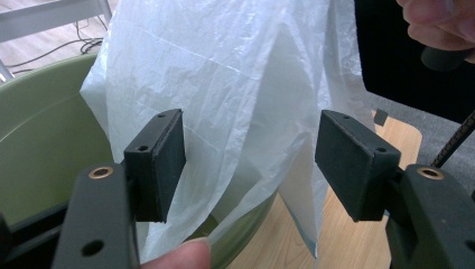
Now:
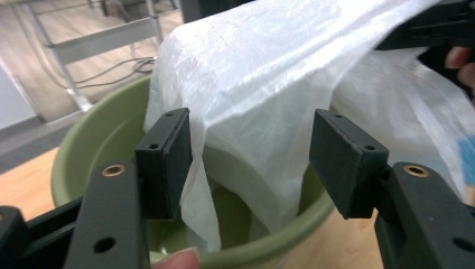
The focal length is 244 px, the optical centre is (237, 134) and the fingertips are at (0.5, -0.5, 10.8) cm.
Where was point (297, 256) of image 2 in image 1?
[246, 253]
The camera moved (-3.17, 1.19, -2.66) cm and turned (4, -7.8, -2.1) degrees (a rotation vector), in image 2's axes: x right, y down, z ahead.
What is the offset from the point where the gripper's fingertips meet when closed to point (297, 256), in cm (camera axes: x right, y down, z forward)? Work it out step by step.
Same point in image 1: (246, 253)
Lens distortion: small
With the camera's turn undone = (246, 253) rotated by (-4, 7.8, 2.1) degrees = (276, 278)
Disparity in y = 278 − 256 = 22 px
Pixels from centre = 278 − 134 = 144 px
Depth = (focal length × move down − pixels from centre × move ahead) ÷ disparity = (244 × 1.19 − 144 × (-2.66)) ÷ 22 = (290.36 − (-383.04)) ÷ 22 = 673.4 ÷ 22 = 30.6 cm
Right of the camera = (x − centre x) × depth ÷ focal length = (297 − 237) × 30.6 ÷ 244 = 7.5 cm
Down from the camera = (y − centre y) × depth ÷ focal length = (256 − 134) × 30.6 ÷ 244 = 15.3 cm
From the fingertips = (right, down, depth) − fingertips = (7.5, 15.3, 30.6) − (0.5, -0.5, 10.8) = (7.0, 15.8, 19.8) cm
Is that point where the fingertips would close? no
